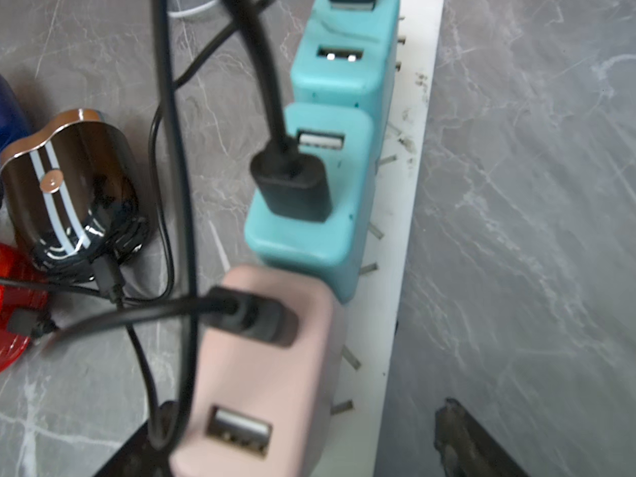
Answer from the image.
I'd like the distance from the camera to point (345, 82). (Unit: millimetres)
Estimated at 87 mm.
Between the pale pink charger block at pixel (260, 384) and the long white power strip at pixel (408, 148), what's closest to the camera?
The pale pink charger block is nearer the lens.
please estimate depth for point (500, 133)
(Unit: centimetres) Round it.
Somewhere near 16 cm.
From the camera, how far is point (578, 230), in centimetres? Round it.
About 14 cm from the camera.
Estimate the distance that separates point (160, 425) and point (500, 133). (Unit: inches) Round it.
Straight line: 7 in.
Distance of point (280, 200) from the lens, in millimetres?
Somewhere near 70 mm.
